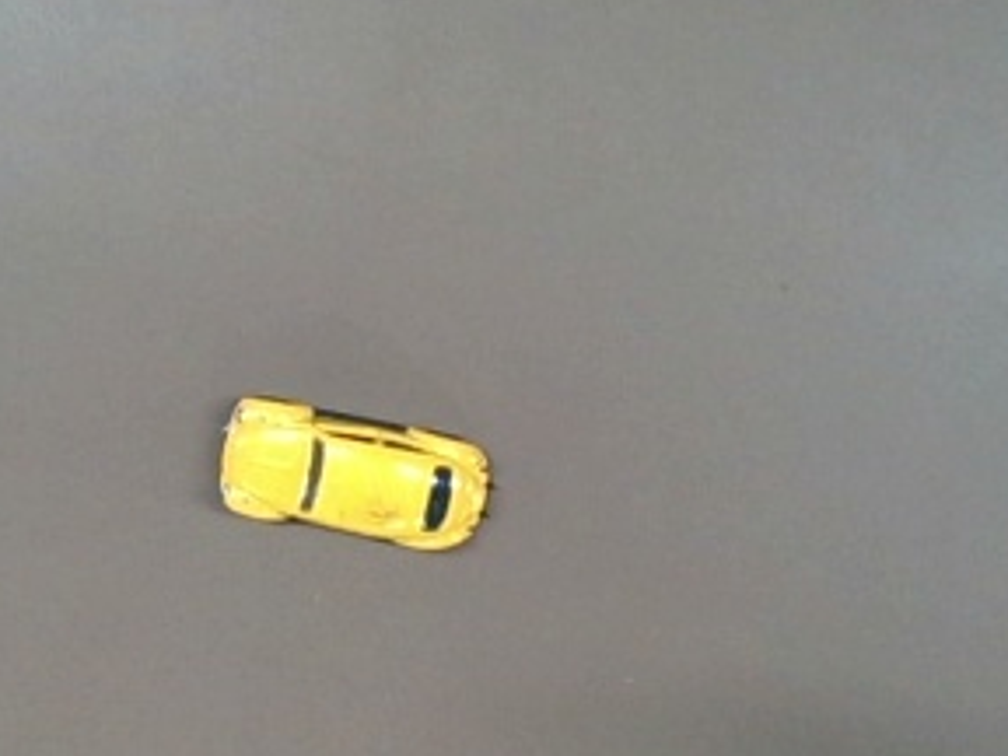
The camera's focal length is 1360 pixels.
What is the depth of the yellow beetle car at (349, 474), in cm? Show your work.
Real span ≈ 10.2 cm
Edge pixels: (225, 451), (483, 499)
Span in the image = √((483 - 225)² + (499 - 451)²) = 262 px
Depth = focal length · real span / span in the image = 1360 · 10.2 / 262 = 52.9 cm
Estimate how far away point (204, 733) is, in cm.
57.7
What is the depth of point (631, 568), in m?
0.55
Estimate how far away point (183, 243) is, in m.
0.54
